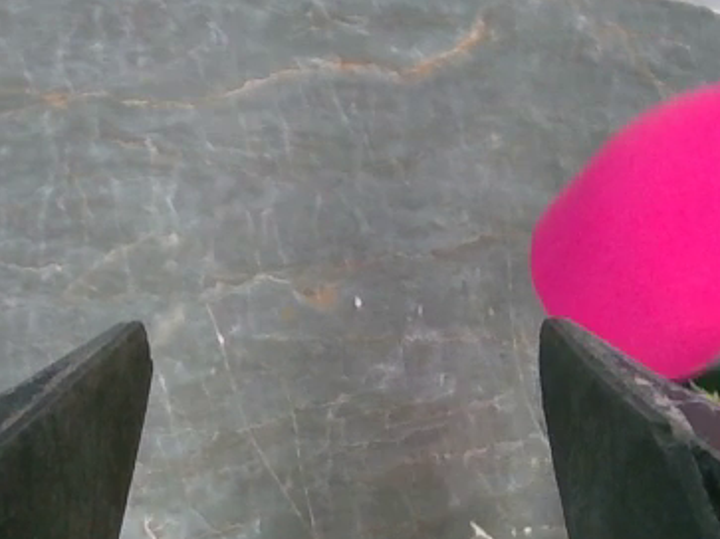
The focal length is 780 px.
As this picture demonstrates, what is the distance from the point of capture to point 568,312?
27.2 cm

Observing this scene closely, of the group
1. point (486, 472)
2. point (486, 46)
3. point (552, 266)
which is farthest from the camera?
point (486, 46)

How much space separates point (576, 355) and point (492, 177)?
337 mm

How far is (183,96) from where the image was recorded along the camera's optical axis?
1.419 feet

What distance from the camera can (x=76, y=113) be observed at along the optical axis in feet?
1.363

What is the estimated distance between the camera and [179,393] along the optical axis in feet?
1.214

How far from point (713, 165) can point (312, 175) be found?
24.8 centimetres

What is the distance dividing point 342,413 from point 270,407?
35 millimetres

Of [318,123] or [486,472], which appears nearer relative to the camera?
[486,472]

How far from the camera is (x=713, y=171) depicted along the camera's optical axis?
0.711 feet

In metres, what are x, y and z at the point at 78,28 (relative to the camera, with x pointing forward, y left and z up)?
(0.436, 0.162, 0.138)

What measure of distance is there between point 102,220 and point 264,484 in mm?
156

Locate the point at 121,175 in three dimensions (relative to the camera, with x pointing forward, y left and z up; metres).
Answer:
(0.407, 0.126, 0.050)

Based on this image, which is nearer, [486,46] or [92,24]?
[92,24]

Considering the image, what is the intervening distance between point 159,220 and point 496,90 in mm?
221

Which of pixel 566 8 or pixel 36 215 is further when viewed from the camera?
pixel 566 8

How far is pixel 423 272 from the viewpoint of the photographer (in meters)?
0.419

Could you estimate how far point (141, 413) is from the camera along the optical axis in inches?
5.60

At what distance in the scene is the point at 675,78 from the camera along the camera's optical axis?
0.509m

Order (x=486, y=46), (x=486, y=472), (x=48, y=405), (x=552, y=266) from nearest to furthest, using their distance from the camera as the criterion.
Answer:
1. (x=48, y=405)
2. (x=552, y=266)
3. (x=486, y=472)
4. (x=486, y=46)

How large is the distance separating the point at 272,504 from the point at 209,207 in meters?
0.155

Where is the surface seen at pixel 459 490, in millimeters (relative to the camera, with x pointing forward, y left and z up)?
(379, -48, -106)

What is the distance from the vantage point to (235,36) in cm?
45.4
